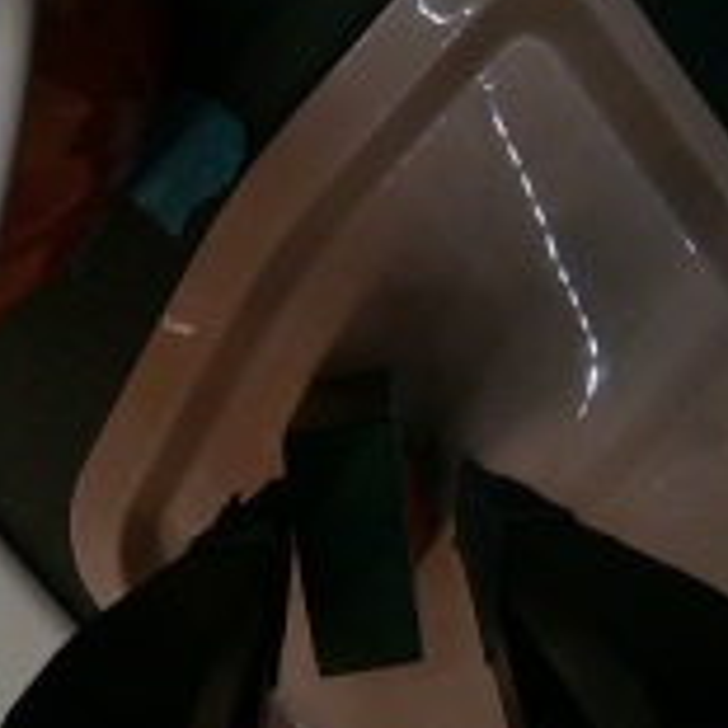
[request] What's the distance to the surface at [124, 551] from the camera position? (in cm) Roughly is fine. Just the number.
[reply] 17
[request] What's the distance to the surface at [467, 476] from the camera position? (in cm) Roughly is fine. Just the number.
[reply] 14
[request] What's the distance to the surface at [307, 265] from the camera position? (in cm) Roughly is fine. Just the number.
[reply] 16
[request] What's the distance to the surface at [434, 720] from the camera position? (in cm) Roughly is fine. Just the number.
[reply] 18
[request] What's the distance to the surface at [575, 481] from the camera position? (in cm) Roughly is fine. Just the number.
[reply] 17
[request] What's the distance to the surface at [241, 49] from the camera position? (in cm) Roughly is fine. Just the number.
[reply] 16
